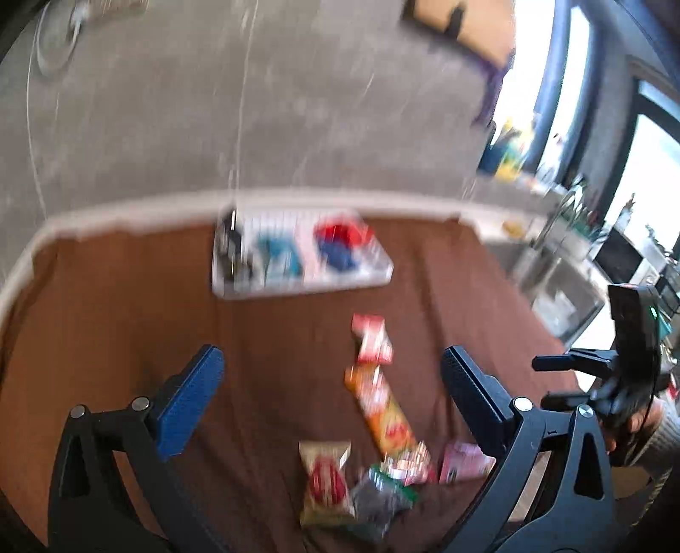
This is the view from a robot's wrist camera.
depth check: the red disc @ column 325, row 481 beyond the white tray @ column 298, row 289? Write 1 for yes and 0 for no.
0
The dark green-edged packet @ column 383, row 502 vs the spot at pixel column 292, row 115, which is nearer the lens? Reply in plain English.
Out of the dark green-edged packet @ column 383, row 502 and the spot at pixel column 292, row 115, closest to the camera is the dark green-edged packet @ column 383, row 502.
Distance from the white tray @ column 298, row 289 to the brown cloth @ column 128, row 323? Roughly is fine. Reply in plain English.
The 3D distance between the brown cloth @ column 128, row 323 and the white tray @ column 298, row 289 comes to 0.25 meters.
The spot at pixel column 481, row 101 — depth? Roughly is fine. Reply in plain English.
The distance between the lens and the spot at pixel column 481, row 101 is 0.47 meters.
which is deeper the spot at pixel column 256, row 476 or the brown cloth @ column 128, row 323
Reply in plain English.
In terms of distance to the camera, between the spot at pixel column 256, row 476 and the brown cloth @ column 128, row 323 the larger belongs to the brown cloth @ column 128, row 323.
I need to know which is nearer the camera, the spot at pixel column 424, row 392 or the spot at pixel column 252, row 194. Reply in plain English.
Looking at the spot at pixel column 424, row 392 and the spot at pixel column 252, row 194, what sits nearer the lens is the spot at pixel column 424, row 392.
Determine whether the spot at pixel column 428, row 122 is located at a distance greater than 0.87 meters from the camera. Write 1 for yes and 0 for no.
0
